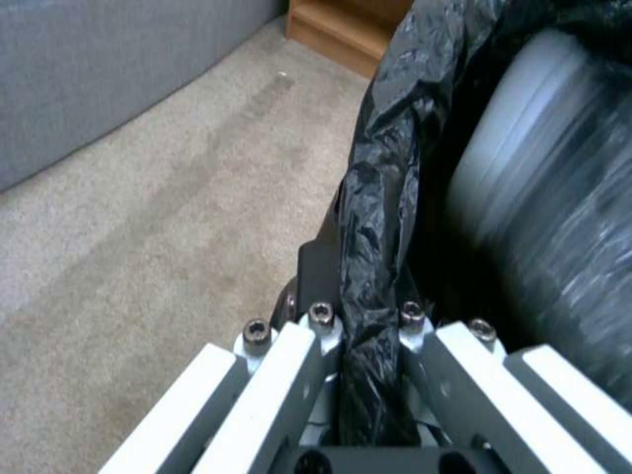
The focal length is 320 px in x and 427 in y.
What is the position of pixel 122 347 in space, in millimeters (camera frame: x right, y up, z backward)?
(-227, -97, -373)

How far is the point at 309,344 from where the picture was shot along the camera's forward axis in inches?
3.33

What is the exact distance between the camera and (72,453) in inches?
12.08

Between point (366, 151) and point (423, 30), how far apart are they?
0.146ft

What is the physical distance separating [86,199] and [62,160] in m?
0.081

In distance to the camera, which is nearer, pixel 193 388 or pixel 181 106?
pixel 193 388

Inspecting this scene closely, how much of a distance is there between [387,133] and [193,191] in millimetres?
487

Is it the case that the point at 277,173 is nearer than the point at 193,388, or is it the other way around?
the point at 193,388

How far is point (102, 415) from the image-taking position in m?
0.330

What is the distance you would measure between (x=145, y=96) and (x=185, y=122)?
0.256 feet

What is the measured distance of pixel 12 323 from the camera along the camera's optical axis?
0.356 m

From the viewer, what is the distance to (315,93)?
84.3 cm

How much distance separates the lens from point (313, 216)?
58.0cm

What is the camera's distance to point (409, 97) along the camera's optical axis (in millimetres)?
115

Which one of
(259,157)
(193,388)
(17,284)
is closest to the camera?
(193,388)

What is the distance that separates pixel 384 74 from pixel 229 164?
519 millimetres

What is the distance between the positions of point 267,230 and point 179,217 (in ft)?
0.453

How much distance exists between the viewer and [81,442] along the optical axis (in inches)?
12.34

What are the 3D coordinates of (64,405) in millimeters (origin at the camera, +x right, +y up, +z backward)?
(-260, -130, -327)

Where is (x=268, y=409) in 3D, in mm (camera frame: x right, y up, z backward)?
(-10, -27, -67)

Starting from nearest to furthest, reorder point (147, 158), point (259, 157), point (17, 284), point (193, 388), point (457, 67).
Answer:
point (193, 388), point (457, 67), point (17, 284), point (147, 158), point (259, 157)

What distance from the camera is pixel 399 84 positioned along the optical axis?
116mm

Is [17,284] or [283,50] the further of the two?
[283,50]
